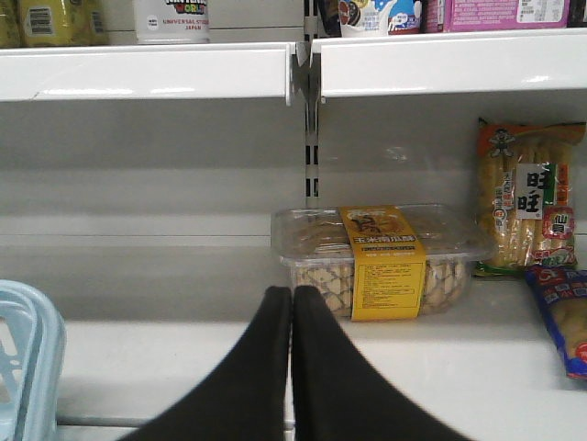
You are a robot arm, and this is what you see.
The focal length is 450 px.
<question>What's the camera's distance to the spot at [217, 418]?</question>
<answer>0.063 m</answer>
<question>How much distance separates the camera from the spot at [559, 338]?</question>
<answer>0.439 m</answer>
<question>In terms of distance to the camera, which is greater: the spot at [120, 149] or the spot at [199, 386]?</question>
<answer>the spot at [120, 149]</answer>
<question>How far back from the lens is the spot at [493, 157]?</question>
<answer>0.587 m</answer>
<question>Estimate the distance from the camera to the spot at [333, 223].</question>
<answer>0.550 m</answer>
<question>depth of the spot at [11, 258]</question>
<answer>0.707 m</answer>
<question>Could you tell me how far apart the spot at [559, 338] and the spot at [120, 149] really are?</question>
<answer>0.601 m</answer>
